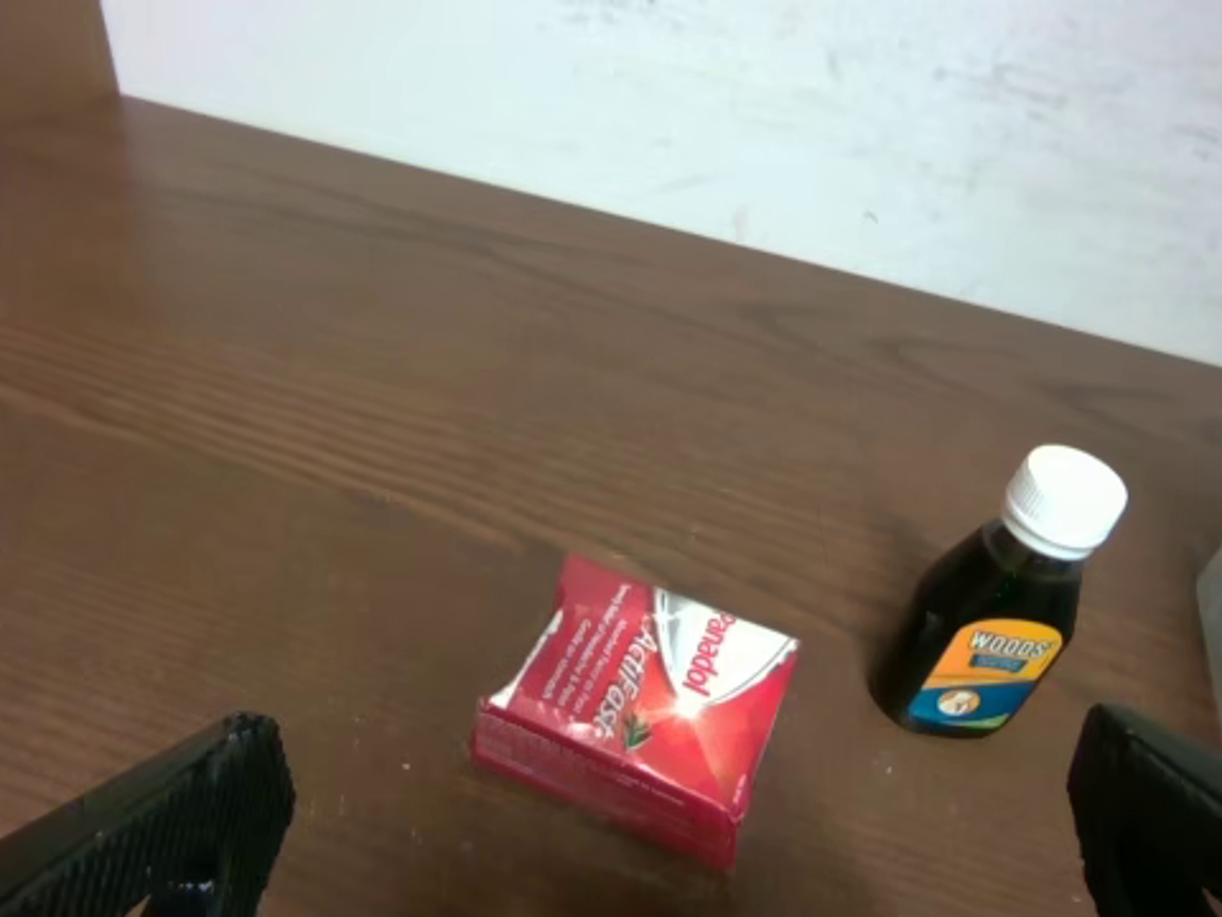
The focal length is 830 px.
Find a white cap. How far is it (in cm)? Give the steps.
Location: (1065, 495)
Endpoints: (1017, 475), (1109, 530)
Size in pixels = √((1109 - 1017)² + (530 - 475)²) = 107 px
True size ≈ 3.0 cm
Depth = focal length · true size / size in pixels = 830 · 3.0 / 107 = 23.3 cm
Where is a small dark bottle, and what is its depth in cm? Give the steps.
Location: (986, 635)
Endpoints: (942, 556), (1071, 638)
Size in pixels = √((1071 - 942)² + (638 - 556)²) = 153 px
True size ≈ 4.7 cm
Depth = focal length · true size / size in pixels = 830 · 4.7 / 153 = 25.5 cm
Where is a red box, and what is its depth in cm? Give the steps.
Location: (630, 722)
Endpoints: (531, 657), (760, 756)
Size in pixels = √((760 - 531)² + (756 - 657)²) = 249 px
True size ≈ 7.4 cm
Depth = focal length · true size / size in pixels = 830 · 7.4 / 249 = 24.7 cm
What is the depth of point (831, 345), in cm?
51.1
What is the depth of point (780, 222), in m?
0.596
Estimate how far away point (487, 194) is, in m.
0.612
